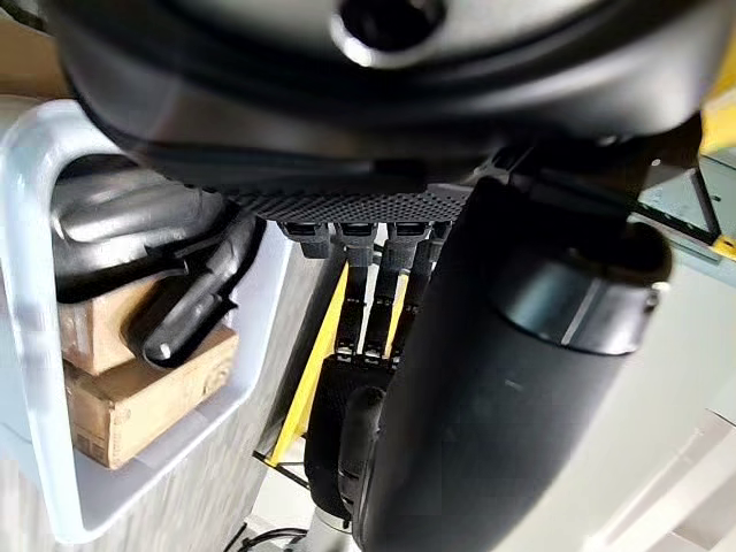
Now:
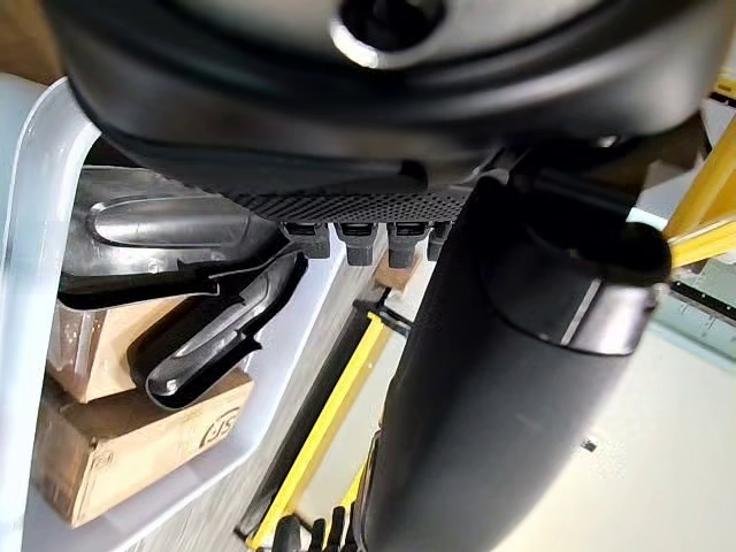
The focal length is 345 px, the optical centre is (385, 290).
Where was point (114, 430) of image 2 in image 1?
[126, 392]
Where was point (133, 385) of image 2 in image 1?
[132, 355]
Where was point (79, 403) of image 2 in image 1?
[91, 375]
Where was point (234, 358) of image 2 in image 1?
[214, 319]
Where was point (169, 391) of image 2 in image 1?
[164, 354]
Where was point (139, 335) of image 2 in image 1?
[127, 314]
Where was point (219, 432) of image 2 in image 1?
[217, 380]
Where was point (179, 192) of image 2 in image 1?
[130, 186]
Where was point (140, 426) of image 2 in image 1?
[147, 385]
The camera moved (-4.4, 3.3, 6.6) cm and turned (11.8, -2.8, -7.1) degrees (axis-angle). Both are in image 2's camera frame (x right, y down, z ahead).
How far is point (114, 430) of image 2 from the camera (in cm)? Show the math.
Match in image 1: (126, 392)
Lens distortion: small
Corrected for the turn = (126, 392) rotated by (-11.8, 2.8, 7.1) degrees = (118, 435)
Parallax in y = 435 - 430 = 5 px, too small to triangulate
Depth ≈ 40.5 cm
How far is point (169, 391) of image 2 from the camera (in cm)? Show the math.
Match in image 1: (164, 354)
Lens distortion: small
Corrected for the turn = (164, 354) rotated by (-11.8, 2.8, 7.1) degrees = (166, 400)
Parallax in y = 400 - 391 = 9 px, too small to triangulate
Depth ≈ 45.7 cm
